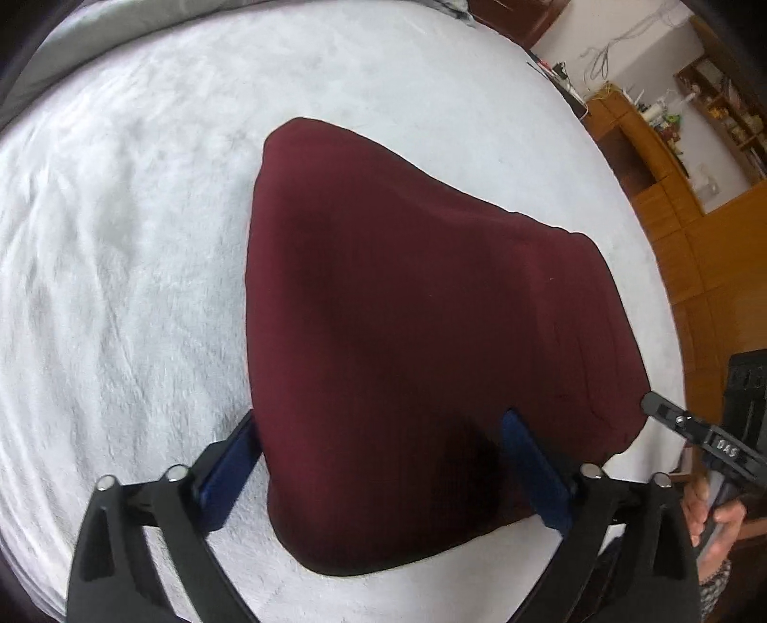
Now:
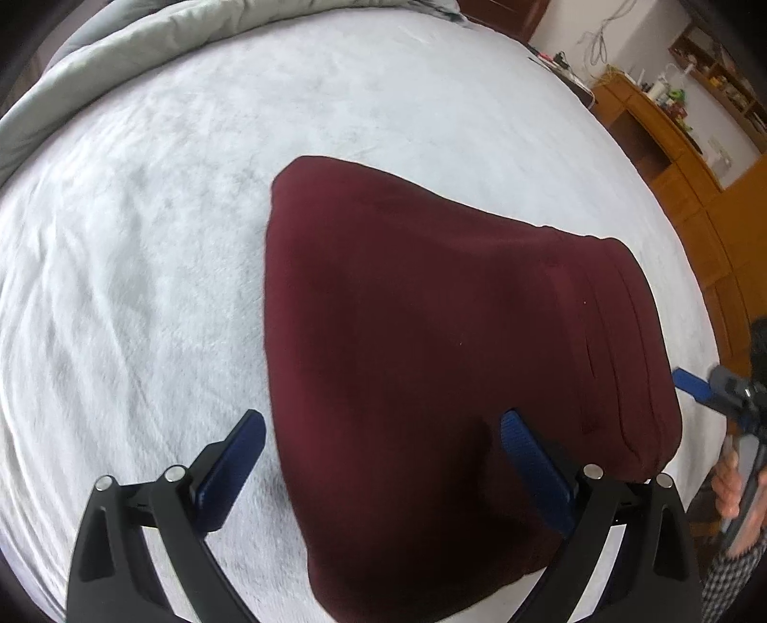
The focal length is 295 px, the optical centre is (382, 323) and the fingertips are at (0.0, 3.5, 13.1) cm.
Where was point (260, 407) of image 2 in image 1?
[230, 344]
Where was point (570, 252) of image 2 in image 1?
[541, 239]
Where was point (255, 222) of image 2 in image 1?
[242, 177]
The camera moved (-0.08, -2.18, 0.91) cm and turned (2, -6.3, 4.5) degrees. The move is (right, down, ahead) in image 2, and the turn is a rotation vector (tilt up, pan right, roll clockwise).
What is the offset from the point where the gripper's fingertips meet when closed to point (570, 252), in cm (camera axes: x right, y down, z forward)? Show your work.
Same point in image 1: (541, 239)
Lens distortion: too large to triangulate
Depth: about 18.1 cm
Right of the camera: about 13.9 cm
Down from the camera: about -5.3 cm
Offset = (right, down, depth) - fingertips = (13.9, -5.3, 18.1) - (0.0, 3.5, 13.1) = (13.9, -8.8, 5.0) cm
If I closed now, would that point be between the fingertips? no
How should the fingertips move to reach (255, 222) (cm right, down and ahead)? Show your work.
Same point in image 1: (242, 177)
Lens distortion: too large to triangulate
Depth: about 18.5 cm
Right of the camera: about -9.0 cm
Down from the camera: about -7.1 cm
Offset = (right, down, depth) - fingertips = (-9.0, -7.1, 18.5) - (0.0, 3.5, 13.1) = (-9.0, -10.6, 5.4) cm
If I closed now, would that point be between the fingertips? no
